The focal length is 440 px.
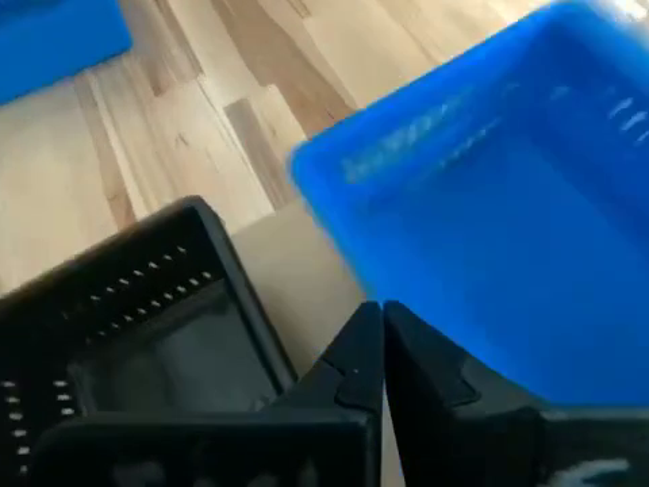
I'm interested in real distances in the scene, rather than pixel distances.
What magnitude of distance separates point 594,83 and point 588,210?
63 millimetres

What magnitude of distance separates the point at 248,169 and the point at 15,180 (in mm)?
184

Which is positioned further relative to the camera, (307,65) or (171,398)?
(307,65)

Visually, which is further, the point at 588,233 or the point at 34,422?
the point at 588,233

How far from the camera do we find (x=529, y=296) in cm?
20.8

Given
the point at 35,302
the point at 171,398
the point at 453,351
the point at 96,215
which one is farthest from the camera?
the point at 96,215

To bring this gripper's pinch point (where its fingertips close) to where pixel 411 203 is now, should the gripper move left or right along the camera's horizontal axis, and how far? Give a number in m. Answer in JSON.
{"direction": "right", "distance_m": 0.031}

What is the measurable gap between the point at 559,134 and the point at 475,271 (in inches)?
3.29

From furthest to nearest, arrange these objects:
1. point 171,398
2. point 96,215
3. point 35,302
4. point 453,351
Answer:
point 96,215, point 171,398, point 35,302, point 453,351

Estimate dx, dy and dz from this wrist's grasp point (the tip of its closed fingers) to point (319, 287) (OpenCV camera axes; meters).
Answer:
(-0.017, 0.004, 0.117)

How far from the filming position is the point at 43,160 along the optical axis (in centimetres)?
34.6

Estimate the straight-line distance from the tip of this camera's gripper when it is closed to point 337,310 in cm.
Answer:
11.2

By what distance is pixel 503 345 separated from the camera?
0.202m

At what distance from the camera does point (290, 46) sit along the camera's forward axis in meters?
0.354

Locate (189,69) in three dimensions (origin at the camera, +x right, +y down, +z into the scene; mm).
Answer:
(-109, -142, 361)

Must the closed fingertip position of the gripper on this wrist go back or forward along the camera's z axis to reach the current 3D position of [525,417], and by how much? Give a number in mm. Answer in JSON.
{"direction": "back", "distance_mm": 70}

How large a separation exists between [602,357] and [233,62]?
0.325 m

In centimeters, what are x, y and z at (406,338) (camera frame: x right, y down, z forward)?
(1.6, 1.8, 8.2)

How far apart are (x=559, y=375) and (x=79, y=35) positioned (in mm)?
405

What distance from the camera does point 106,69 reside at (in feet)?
1.232

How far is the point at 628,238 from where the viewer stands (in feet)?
0.689

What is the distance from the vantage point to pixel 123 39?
0.369m

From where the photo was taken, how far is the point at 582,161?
21.8cm

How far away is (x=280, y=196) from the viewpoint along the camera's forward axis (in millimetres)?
301

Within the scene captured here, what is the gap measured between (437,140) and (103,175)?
0.249 metres

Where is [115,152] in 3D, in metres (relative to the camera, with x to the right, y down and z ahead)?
(-0.158, -0.069, 0.339)

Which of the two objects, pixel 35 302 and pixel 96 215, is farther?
pixel 96 215
